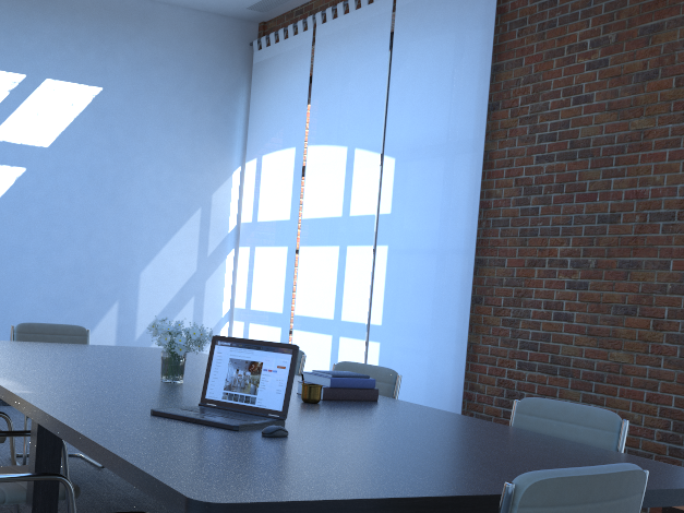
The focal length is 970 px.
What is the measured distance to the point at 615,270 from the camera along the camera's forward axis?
5720 millimetres

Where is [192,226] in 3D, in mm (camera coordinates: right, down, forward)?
(-1512, -304, 9731)

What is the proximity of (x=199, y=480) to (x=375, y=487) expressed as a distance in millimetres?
440

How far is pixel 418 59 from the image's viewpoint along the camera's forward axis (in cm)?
747

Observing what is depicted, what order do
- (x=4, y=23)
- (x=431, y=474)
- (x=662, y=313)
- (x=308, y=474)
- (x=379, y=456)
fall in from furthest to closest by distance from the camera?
(x=4, y=23) > (x=662, y=313) > (x=379, y=456) > (x=431, y=474) > (x=308, y=474)

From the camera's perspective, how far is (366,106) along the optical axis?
317 inches

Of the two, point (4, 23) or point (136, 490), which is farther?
point (4, 23)

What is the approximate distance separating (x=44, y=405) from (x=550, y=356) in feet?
12.0

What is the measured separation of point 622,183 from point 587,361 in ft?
3.44

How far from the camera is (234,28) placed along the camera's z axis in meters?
9.97

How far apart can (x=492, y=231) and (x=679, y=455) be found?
204cm

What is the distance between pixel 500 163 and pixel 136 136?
4149 mm

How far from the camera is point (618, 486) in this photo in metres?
2.31

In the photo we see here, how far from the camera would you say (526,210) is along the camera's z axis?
6408 millimetres

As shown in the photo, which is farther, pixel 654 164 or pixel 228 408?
pixel 654 164

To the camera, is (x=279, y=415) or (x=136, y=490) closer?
(x=279, y=415)

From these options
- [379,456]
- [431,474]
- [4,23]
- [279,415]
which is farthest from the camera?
[4,23]

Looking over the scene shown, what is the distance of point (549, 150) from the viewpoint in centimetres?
628

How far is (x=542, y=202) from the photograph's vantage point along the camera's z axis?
6288 mm

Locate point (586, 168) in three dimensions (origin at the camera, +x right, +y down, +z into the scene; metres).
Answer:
(1.45, -0.52, 6.00)

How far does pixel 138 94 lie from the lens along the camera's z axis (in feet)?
30.9

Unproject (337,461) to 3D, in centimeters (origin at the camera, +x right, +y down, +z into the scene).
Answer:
(-1, 57, 269)

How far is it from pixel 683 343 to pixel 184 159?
5.74 metres
